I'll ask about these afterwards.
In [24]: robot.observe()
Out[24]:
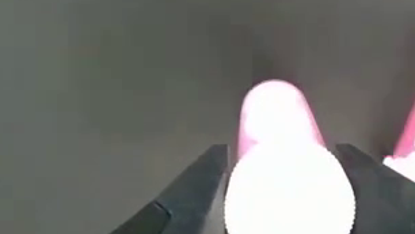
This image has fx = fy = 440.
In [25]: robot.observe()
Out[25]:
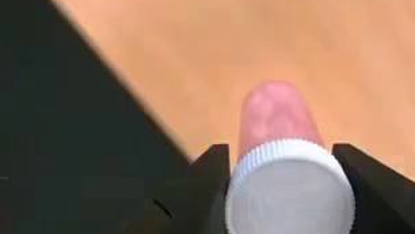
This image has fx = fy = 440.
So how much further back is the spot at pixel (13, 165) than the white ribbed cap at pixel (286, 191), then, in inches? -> 6.3 in
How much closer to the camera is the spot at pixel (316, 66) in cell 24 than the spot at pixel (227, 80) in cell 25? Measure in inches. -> 1.1 in
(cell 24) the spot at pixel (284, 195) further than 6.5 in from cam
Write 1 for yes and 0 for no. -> 0
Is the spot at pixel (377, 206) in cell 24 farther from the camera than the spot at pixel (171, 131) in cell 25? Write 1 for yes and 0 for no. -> 0
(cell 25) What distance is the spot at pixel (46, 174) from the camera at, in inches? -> 9.6 in
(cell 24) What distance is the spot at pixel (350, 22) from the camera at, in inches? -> 5.7 in
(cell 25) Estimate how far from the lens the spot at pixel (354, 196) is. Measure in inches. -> 3.3 in
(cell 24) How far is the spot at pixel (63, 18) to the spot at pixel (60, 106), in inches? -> 1.3 in
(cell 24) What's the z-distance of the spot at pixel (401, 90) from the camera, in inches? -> 5.9 in
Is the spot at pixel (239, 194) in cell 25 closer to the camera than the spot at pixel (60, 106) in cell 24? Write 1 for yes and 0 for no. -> 1
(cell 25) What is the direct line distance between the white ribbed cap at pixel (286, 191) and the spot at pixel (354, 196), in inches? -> 0.6 in
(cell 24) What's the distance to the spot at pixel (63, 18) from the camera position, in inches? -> 6.2 in
